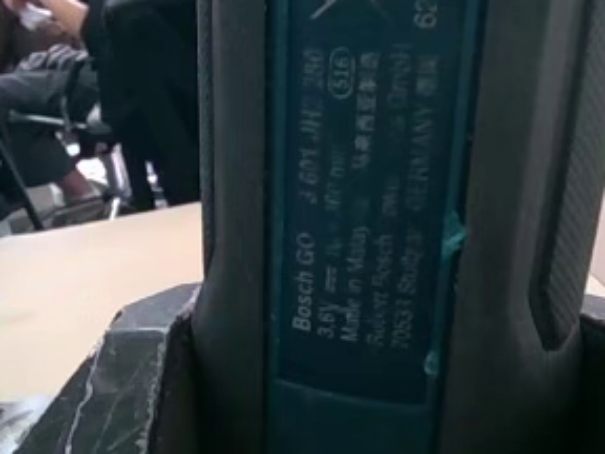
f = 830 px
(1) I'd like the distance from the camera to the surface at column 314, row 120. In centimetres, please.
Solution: about 6.1 cm
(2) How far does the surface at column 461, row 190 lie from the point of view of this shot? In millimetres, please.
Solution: about 61 mm
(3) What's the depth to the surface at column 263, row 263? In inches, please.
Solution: about 2.6 in
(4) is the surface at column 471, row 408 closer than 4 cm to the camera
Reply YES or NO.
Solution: NO
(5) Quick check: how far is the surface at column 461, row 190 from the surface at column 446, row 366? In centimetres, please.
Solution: about 1.5 cm
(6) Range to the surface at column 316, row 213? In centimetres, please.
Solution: about 6.4 cm
